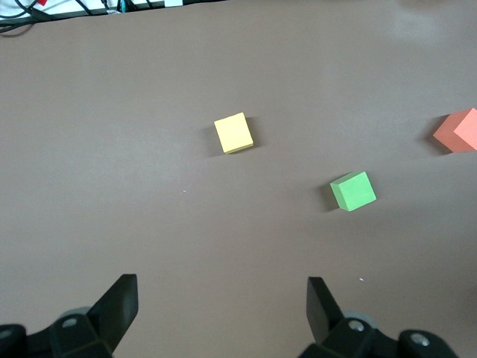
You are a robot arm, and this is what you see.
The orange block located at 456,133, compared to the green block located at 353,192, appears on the right side in the image.
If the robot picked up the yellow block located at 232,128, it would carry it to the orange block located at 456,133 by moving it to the right in the frame.
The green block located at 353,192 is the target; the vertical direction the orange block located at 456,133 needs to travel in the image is down.
